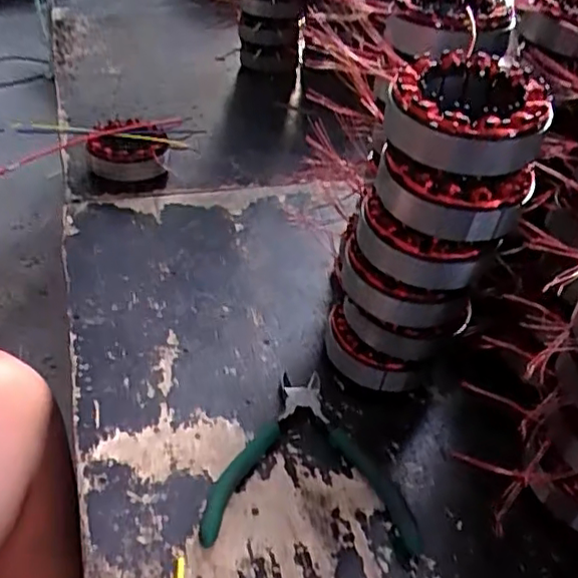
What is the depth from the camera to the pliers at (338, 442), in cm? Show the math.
Edges: (198, 535), (419, 535)
Real size across the line of sight ≈ 14.9 cm
Size in the image = 419 - 198 = 221 px
Focal length ≈ 640 px
Depth = focal length * real size / size in the image = 640 * 14.9 / 221 = 43.1 cm
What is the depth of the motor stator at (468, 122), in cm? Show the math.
Edges: (384, 114), (553, 114)
Real size across the line of sight ≈ 9.7 cm
Size in the image = 553 - 384 = 169 px
Depth = focal length * real size / size in the image = 640 * 9.7 / 169 = 36.7 cm
